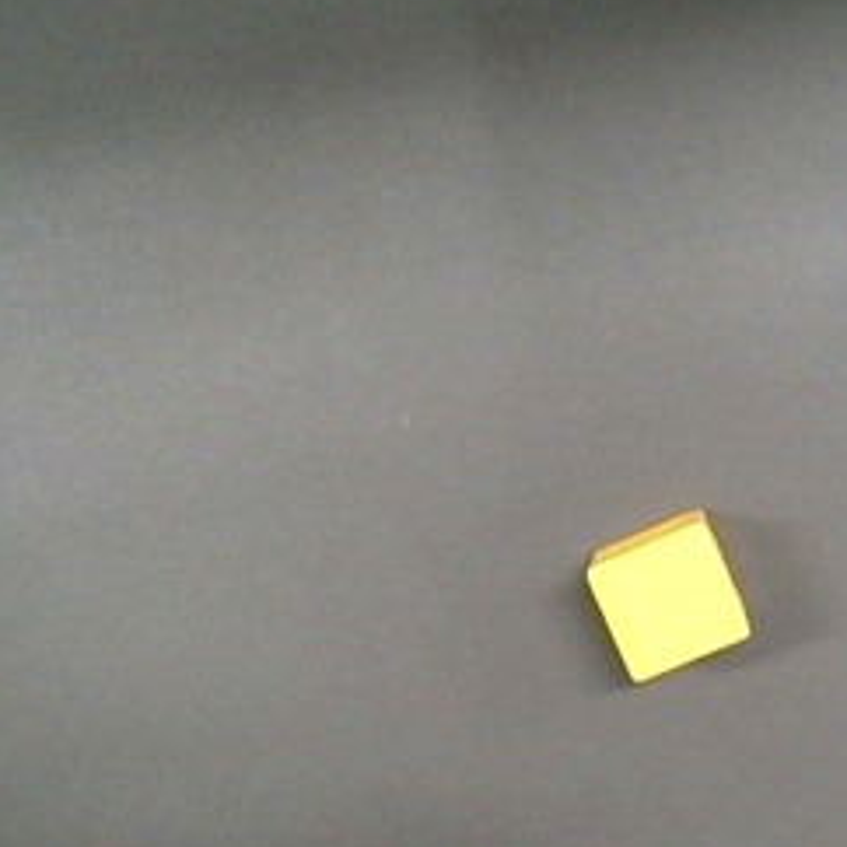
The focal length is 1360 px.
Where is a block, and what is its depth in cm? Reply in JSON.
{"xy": [666, 596], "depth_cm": 53.2}
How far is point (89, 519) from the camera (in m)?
0.589
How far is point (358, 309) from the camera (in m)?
0.569
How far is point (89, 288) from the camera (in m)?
0.572
